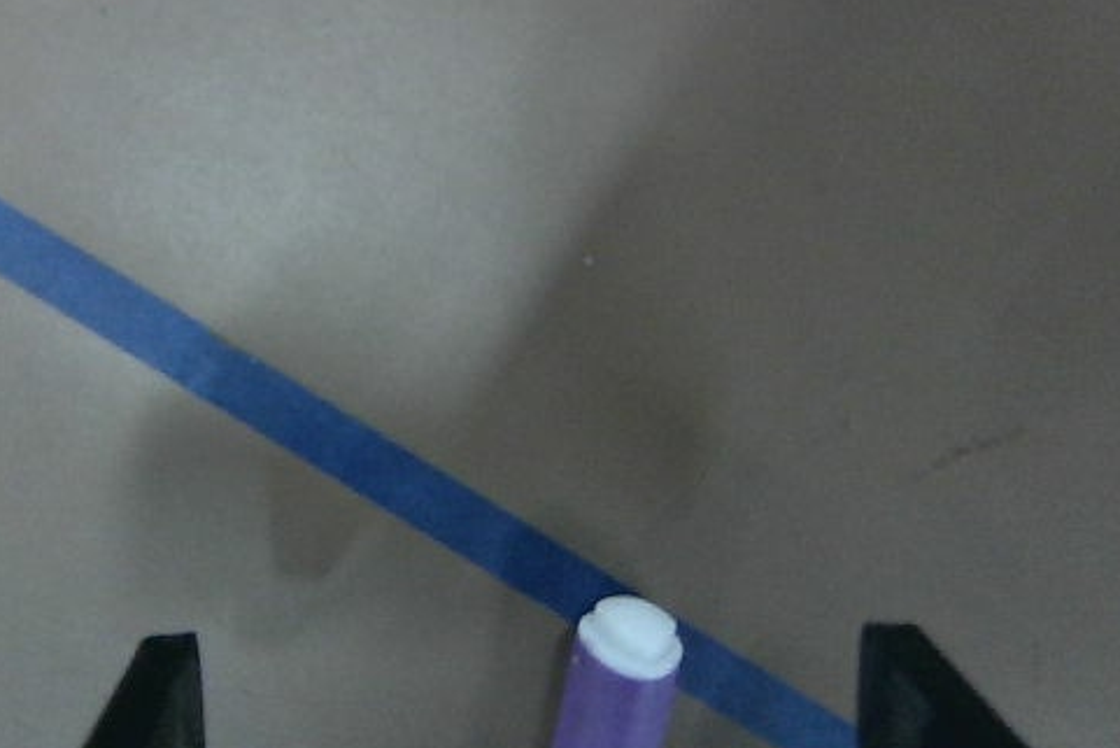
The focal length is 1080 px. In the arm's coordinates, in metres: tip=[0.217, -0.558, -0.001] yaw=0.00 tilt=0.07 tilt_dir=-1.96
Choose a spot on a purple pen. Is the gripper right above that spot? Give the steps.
Purple pen: at (627, 651)
Going straight down, the gripper lands at: (521, 626)
Gap right in the image ≈ 0.015 m
Gap up in the image ≈ 0.002 m
Image right, in the arm's axes = (cos(yaw), sin(yaw)) = (cos(0.00), sin(0.00)) = (1.000, 0.000)
Image up, in the arm's axes = (-sin(yaw), cos(yaw)) = (0.000, 1.000)
Move = gap right × image right + gap up × image up = 0.015 × (1.000, 0.000) + 0.002 × (0.000, 1.000) = (0.015, 0.002) m
Target = tip + move = (0.217, -0.558) + (0.015, 0.002) = (0.232, -0.556) m
Length of the move = √(0.015² + 0.002²) = 0.015 m
Lined up (within 0.02 m)? 0.015 < 0.02, so yes
